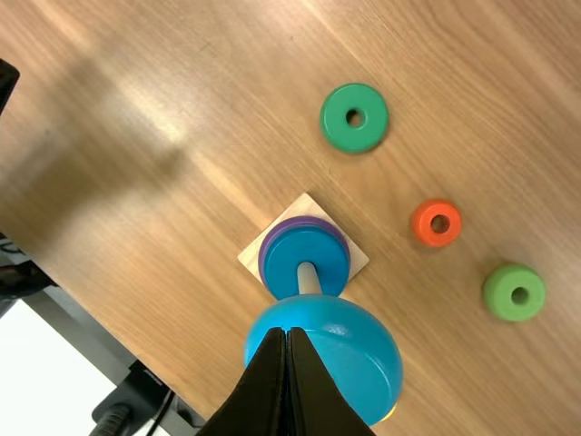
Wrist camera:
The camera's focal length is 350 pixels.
does the camera sit more than 0.2 metres from the peg @ [308, 278]
Yes or no?
yes
does the camera sit more than 0.2 metres from the spot at [215, 74]
Yes or no?
yes
does the camera sit more than 0.2 metres from the spot at [469, 403]
Yes or no?
yes
does the camera sit more than 0.24 metres from the spot at [167, 210]
Yes or no?
yes
does the camera sit more than 0.2 metres from the spot at [487, 222]
Yes or no?
yes
